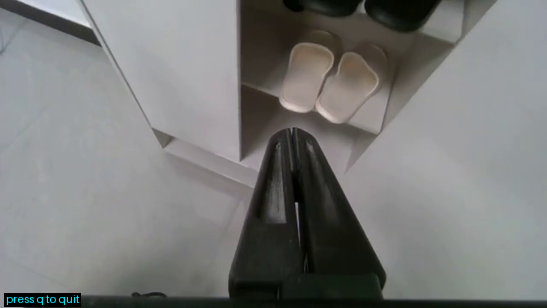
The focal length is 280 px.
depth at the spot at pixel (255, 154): 713 mm
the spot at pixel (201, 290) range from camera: 669 mm
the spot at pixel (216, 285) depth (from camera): 672 mm
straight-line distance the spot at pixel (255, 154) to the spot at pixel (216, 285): 331 mm
